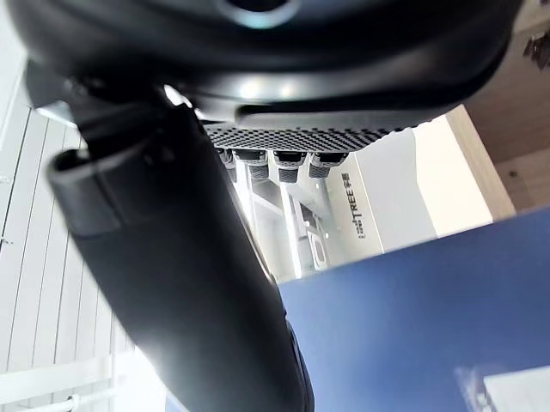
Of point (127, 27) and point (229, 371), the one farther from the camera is point (229, 371).
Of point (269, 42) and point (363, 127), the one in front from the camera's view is point (269, 42).
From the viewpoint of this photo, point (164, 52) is 4 cm away.
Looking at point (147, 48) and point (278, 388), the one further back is point (278, 388).
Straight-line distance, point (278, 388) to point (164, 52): 8 cm.
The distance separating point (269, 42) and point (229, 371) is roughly 7 cm.
